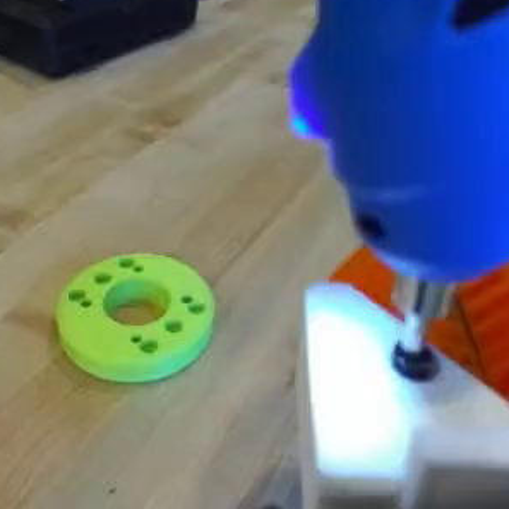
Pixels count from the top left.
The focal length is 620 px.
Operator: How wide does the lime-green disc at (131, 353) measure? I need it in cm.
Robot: The lime-green disc at (131, 353) is roughly 8.7cm across.
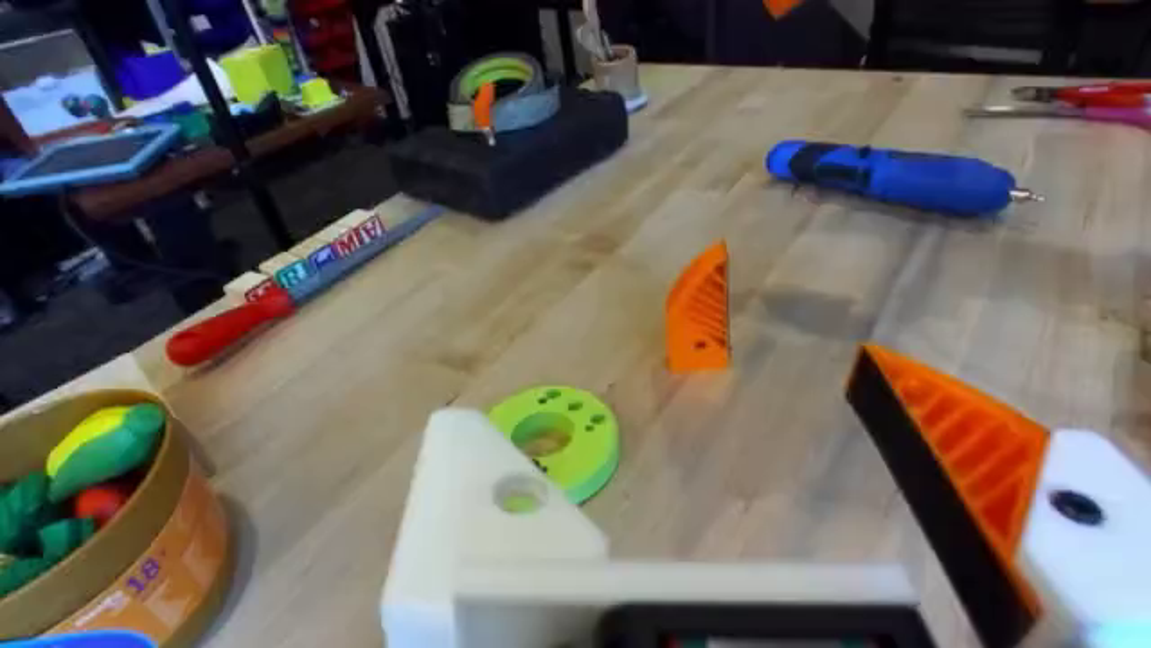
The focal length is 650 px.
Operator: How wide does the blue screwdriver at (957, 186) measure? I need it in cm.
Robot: The blue screwdriver at (957, 186) is roughly 4.6cm across.
